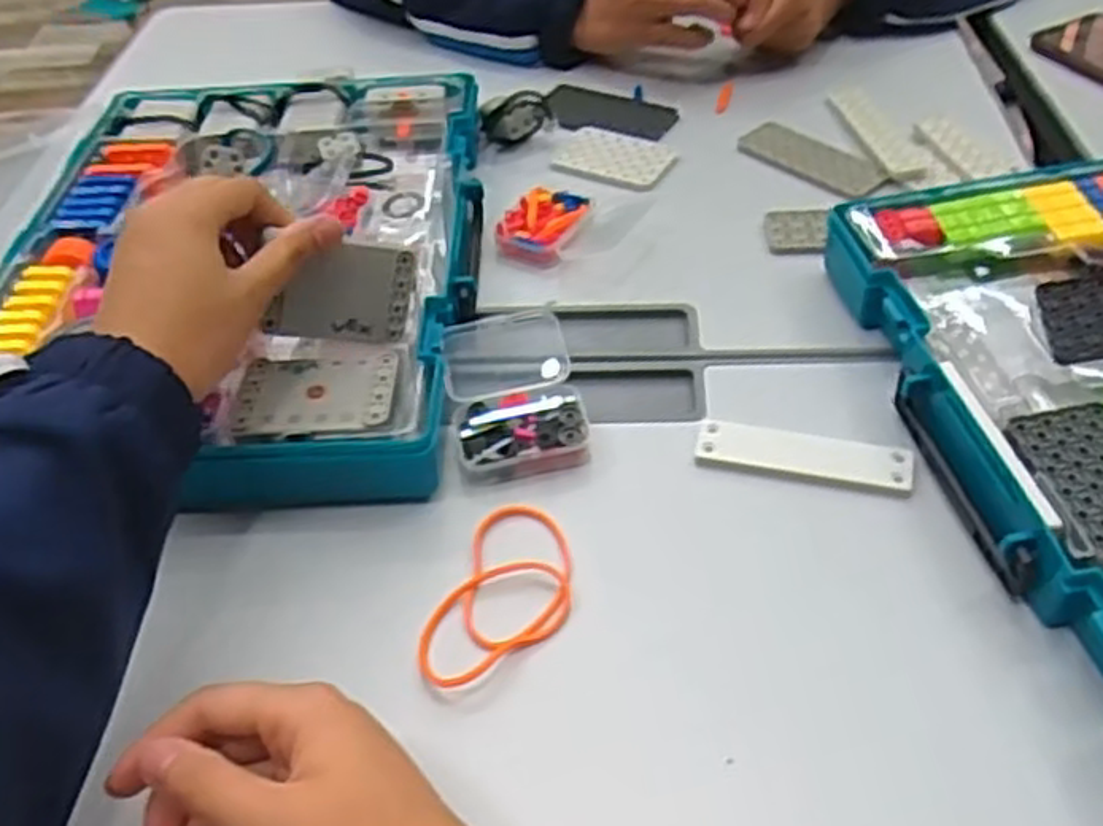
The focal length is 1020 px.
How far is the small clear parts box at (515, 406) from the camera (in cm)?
52.3
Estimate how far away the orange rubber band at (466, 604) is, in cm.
44.6
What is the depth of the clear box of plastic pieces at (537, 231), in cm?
63.4
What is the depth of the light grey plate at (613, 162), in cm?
69.2
